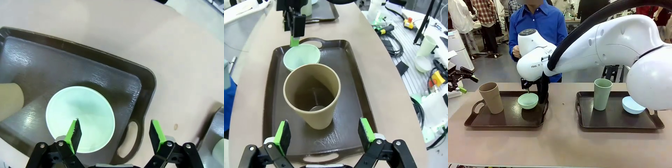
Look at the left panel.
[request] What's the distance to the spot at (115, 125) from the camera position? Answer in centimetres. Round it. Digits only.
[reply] 24
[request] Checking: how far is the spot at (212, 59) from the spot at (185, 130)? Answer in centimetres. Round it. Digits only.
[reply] 18
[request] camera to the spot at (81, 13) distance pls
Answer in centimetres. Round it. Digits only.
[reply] 22
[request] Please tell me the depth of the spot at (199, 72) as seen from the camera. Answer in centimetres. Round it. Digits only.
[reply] 24
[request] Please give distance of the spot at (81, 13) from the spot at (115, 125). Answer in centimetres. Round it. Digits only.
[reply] 23
